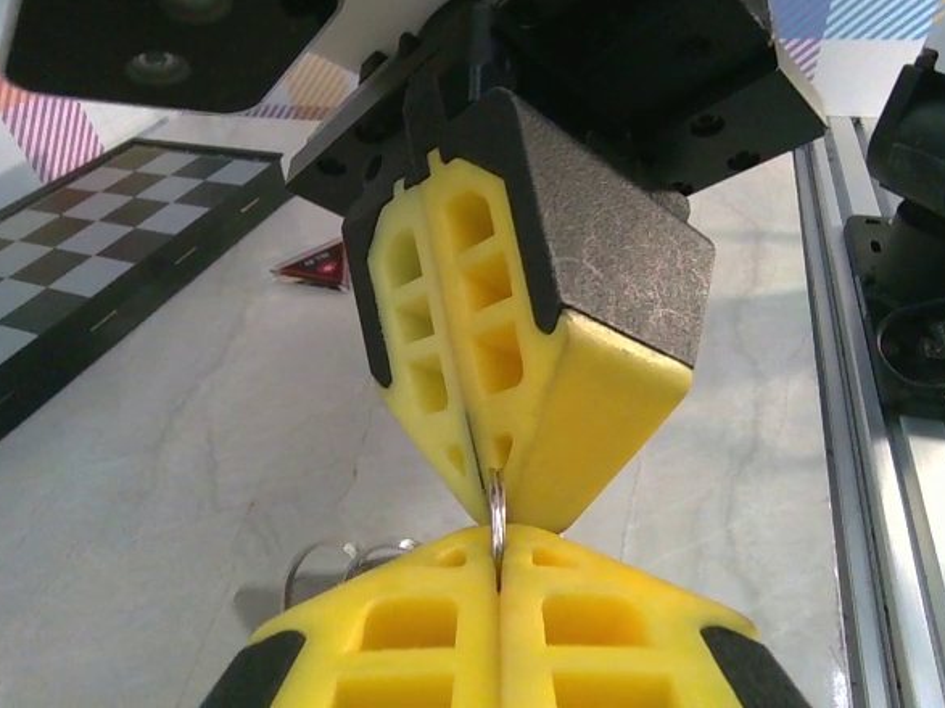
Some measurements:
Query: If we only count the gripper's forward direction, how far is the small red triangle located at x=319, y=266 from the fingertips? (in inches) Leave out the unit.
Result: 15.0
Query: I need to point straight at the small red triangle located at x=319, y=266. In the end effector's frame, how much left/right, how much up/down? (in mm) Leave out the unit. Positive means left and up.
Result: 132, -98
